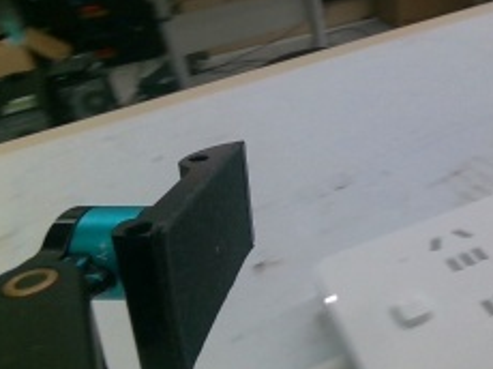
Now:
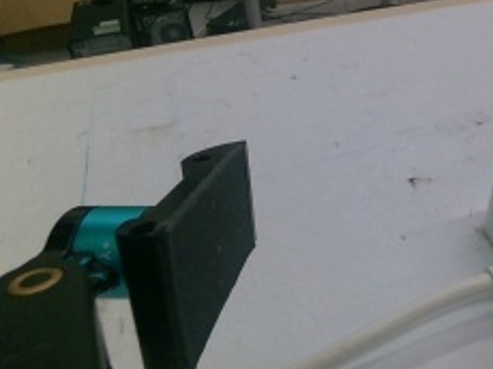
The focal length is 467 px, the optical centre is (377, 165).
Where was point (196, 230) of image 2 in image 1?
on the gripper
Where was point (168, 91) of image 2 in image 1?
[15, 193]
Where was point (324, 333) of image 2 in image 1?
out of view
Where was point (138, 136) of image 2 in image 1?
out of view
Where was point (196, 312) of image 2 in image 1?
on the gripper
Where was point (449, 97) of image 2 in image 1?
[314, 161]
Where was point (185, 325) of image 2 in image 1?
on the gripper
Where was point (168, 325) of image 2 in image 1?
on the gripper
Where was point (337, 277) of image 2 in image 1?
out of view
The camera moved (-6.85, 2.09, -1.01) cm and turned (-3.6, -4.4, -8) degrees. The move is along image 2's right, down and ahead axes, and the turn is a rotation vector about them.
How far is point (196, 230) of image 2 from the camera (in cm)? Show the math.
Same point in image 1: it moves with the camera, so can't triangulate
Estimated depth: about 7.6 cm
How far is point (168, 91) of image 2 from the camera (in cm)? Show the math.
Same point in image 1: (15, 193)
Lens distortion: small
Corrected for the turn = (15, 193) rotated by (3.6, 4.4, 8) degrees = (70, 117)
Parallax in x = 70 - 168 = -98 px
Pixels from centre = 70 - 377 = -307 px
Depth = (focal length * move right - pixels from centre * move ahead) / parallax = (467 * (-6.85) - (-307) * (-1.01)) / (-98) = (-3198.95 - 310.07) / (-98) = -3509.02 / (-98) = 35.8 cm
